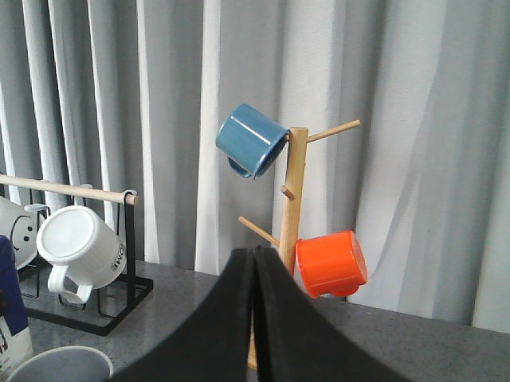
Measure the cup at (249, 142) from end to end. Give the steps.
True size ≈ 7.5 cm
Edge pixels: (222, 126), (274, 158)
Size in the image = √((274 − 222)² + (158 − 126)²) = 61 px
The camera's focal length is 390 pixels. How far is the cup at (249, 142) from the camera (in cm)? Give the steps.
Distance = focal length × true size ÷ size in the image = 390 × 7.5 ÷ 61 = 48.0 cm
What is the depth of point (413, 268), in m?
0.590
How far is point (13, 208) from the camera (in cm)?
54.2
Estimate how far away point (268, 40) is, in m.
0.610
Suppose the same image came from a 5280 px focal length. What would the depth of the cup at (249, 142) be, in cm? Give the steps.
Distance = focal length × true size ÷ size in the image = 5280 × 7.5 ÷ 61 = 649.2 cm
